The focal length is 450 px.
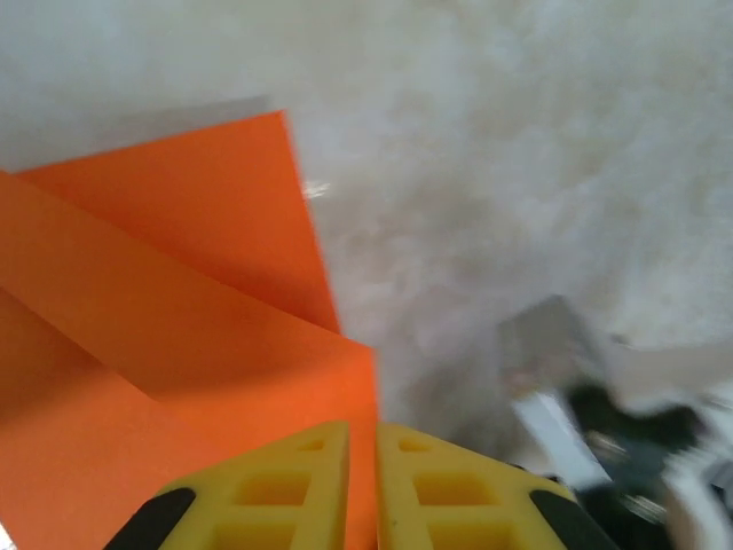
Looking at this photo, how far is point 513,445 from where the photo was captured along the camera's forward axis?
8.50 inches

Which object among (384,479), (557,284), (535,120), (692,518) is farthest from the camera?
(557,284)

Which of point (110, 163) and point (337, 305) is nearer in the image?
point (110, 163)

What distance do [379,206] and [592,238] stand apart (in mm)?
139

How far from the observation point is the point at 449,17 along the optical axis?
6.18 inches

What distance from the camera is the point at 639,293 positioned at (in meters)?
0.27

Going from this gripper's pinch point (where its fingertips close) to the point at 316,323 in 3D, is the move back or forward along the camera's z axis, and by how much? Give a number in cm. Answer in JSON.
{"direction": "forward", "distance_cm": 4.9}

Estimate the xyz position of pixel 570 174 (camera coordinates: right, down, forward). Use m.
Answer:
(0.100, -0.049, 0.211)

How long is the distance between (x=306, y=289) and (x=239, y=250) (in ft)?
0.08

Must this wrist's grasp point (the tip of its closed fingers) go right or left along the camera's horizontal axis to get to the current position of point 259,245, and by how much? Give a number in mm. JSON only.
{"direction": "left", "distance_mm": 29}

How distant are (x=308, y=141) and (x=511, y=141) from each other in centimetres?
9.4

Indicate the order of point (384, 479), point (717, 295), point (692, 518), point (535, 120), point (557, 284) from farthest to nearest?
point (717, 295)
point (557, 284)
point (535, 120)
point (692, 518)
point (384, 479)

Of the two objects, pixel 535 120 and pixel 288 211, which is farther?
pixel 535 120

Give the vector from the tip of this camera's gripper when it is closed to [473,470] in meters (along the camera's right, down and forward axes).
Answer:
(0.017, -0.004, -0.024)

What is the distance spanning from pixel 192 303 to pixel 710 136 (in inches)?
13.72

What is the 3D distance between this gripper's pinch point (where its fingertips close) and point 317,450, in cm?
2.0

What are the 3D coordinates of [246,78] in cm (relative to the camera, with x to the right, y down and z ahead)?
(-3.0, -5.4, 12.1)

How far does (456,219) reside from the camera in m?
0.17

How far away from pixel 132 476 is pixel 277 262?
69 millimetres

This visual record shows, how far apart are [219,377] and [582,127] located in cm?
19.6

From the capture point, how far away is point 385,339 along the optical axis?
0.527ft

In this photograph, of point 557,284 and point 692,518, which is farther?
point 557,284

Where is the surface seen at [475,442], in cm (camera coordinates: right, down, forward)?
(5.2, 7.2, 19.8)

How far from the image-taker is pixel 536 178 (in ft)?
0.65

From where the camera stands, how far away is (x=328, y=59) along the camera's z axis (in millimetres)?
133

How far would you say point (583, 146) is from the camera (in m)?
0.21

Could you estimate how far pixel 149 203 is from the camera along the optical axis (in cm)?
11.0
